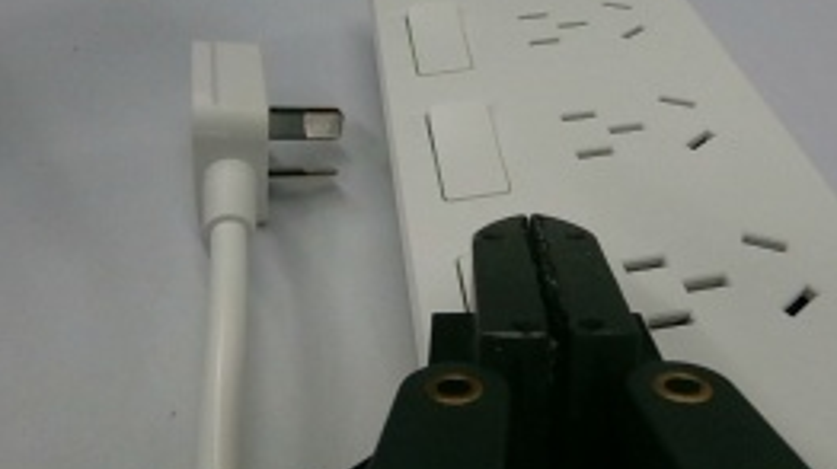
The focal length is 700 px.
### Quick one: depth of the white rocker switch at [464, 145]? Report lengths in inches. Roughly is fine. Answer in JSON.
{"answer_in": 6}

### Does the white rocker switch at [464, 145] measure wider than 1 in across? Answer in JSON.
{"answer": false}

